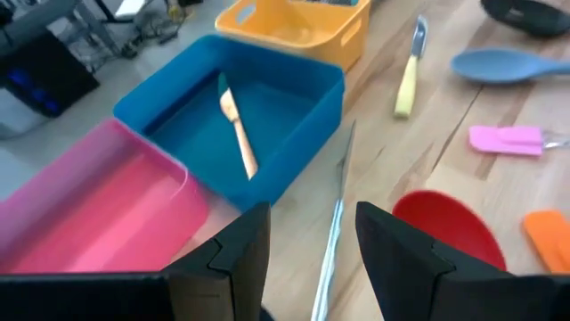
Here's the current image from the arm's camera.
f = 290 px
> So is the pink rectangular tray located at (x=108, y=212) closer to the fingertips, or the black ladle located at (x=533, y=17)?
I'd say the pink rectangular tray.
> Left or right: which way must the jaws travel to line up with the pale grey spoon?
Looks like right.
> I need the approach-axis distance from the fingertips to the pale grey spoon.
Something like 9.9 in.
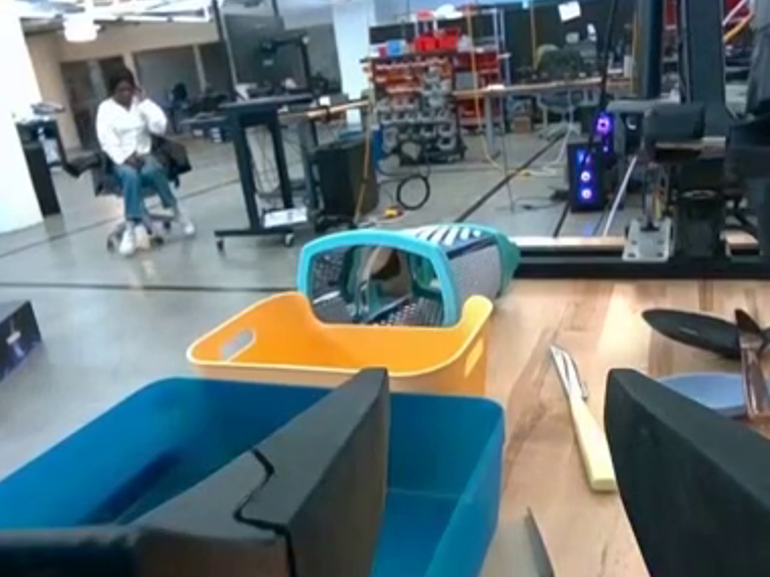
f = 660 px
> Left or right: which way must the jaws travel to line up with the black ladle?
Looks like right.
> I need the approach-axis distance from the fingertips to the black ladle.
Something like 13.2 in.
